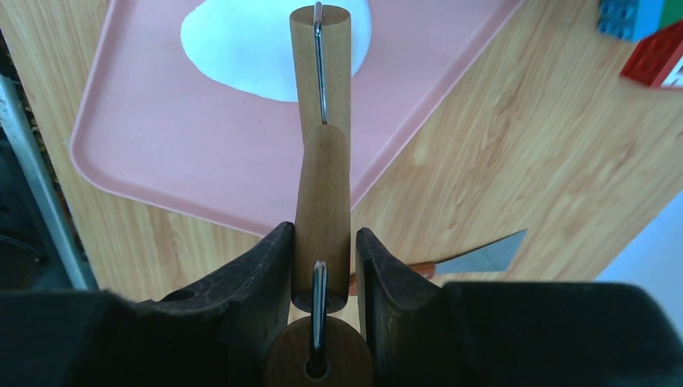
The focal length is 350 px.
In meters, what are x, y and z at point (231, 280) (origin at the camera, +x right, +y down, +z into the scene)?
(-0.027, 0.023, 0.089)

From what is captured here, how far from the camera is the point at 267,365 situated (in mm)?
90

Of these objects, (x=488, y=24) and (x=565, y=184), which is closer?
(x=488, y=24)

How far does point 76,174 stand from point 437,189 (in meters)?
0.317

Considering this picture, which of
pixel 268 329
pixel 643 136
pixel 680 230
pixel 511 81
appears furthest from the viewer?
pixel 680 230

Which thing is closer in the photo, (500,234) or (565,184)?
(565,184)

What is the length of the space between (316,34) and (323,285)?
111 mm

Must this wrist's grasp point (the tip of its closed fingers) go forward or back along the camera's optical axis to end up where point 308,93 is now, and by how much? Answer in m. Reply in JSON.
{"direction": "forward", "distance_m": 0.022}

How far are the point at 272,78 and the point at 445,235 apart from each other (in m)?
0.272

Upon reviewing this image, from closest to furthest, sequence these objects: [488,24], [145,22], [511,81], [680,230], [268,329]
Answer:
[268,329] → [145,22] → [488,24] → [511,81] → [680,230]

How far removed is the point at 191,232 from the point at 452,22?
0.915 ft

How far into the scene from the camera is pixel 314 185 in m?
0.146

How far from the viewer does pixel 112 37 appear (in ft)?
0.684

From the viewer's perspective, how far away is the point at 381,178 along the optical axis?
329 mm

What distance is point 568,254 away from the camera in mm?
501

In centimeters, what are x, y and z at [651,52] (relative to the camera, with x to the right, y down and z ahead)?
(26.7, -11.8, 29.2)

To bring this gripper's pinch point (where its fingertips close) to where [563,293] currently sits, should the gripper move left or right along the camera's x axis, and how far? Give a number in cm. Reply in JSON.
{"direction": "right", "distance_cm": 2.8}

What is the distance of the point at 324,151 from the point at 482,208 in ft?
0.956

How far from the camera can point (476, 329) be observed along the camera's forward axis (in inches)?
1.31

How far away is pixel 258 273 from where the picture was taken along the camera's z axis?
0.094 meters

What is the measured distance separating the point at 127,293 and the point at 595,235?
1.958ft

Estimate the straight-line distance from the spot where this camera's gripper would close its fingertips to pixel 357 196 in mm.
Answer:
189

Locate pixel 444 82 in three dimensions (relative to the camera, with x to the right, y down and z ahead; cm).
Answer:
(8.6, -8.7, 27.5)

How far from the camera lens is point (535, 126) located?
13.12 inches

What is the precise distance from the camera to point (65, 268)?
308 millimetres

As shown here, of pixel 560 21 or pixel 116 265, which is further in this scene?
pixel 116 265

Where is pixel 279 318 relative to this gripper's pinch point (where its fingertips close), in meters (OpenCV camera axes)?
(-0.015, 0.027, -0.026)
